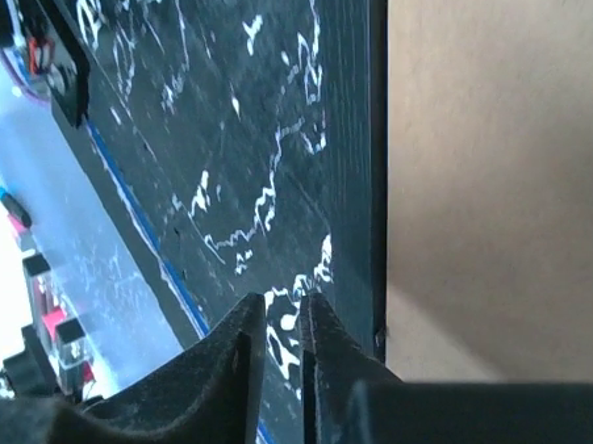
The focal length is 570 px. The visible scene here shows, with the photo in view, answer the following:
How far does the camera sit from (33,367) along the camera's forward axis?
97.8cm

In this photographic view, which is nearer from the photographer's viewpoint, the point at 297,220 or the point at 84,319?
the point at 297,220

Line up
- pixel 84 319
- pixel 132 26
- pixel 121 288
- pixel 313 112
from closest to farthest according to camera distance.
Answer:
pixel 313 112, pixel 132 26, pixel 121 288, pixel 84 319

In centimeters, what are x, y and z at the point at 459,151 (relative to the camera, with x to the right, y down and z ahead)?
(3.8, -1.6, 13.1)

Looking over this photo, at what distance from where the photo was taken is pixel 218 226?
0.285 m

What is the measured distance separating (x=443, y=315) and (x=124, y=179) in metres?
0.279

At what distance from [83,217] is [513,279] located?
44.9 cm

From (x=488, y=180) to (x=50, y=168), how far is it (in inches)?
19.89

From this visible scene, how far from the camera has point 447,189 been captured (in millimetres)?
139

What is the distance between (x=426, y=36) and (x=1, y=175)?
0.846 m

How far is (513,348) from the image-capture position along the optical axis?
142 mm

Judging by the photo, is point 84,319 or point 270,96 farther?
point 84,319

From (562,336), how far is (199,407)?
0.307ft

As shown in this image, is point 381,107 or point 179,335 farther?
point 179,335

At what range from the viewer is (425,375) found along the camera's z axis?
17.1 centimetres

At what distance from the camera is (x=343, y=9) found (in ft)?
0.487

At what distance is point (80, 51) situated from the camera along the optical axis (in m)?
0.369

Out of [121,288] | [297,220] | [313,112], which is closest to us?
[313,112]

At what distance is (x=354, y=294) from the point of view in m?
0.184

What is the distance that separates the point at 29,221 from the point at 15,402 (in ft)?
2.644

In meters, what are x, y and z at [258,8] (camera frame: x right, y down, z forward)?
(-0.013, -0.073, 0.198)

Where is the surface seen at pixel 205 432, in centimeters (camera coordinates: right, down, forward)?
(-1.1, 2.7, 7.2)

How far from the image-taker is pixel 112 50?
1.041 feet
